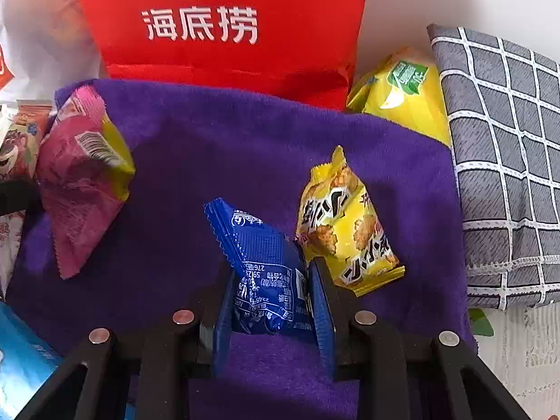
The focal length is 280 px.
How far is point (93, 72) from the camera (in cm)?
23.2
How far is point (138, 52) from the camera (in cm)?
19.7
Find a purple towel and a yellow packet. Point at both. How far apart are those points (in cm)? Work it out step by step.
Purple towel: at (251, 138), depth ~ 21.2 cm
Yellow packet: at (342, 229), depth ~ 13.1 cm
Gap across the image ~ 7.7 cm
Depth gap = 21.2 - 13.1 = 8.1 cm
Total distance = sqrt(gap across the image**2 + depth gap**2) = sqrt(7.7**2 + 8.1**2) = 11.2 cm
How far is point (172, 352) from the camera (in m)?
0.06
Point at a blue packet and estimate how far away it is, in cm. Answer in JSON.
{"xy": [264, 275], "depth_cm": 9.4}
